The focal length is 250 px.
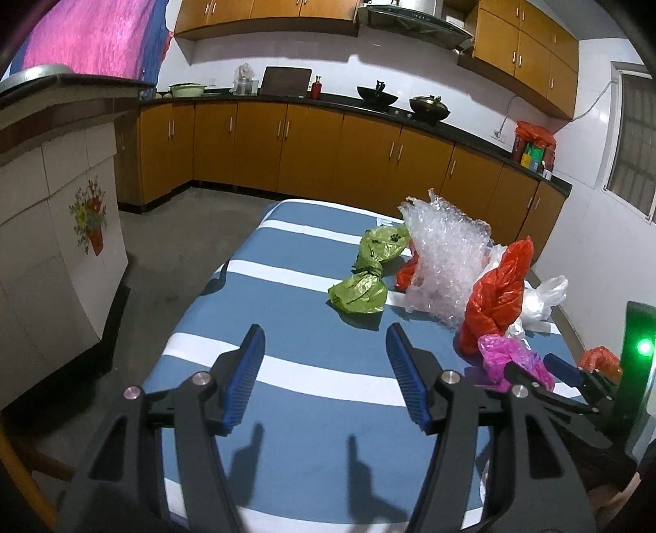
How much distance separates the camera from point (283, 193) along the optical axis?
1.722 m

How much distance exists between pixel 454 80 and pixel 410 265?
2172 mm

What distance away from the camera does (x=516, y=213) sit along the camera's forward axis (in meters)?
1.497

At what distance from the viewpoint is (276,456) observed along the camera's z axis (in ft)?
0.435

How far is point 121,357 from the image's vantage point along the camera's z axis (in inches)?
23.38

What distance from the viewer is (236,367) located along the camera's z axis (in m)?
0.082

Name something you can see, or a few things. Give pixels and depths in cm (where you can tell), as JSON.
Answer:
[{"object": "white tiled counter", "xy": [62, 230]}, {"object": "knotted green bag", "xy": [363, 283], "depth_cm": 29.0}, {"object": "blue striped table", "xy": [287, 381], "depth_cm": 18.5}]

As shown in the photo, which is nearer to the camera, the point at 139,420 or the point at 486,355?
the point at 139,420

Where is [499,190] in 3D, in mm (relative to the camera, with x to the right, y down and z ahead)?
(1232, -558, 1440)

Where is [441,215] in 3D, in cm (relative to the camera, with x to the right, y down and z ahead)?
(14.1, -6.5, 28.5)

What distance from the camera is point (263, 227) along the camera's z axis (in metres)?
0.395

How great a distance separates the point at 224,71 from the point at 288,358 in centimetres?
252.0

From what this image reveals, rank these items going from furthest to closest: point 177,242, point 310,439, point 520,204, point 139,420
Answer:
point 520,204 → point 177,242 → point 310,439 → point 139,420

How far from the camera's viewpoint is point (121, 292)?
0.807 metres

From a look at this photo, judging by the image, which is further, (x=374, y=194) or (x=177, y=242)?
(x=374, y=194)

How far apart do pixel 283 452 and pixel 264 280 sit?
191 mm

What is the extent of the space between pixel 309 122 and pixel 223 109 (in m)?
0.637

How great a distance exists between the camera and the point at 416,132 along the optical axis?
1.359m
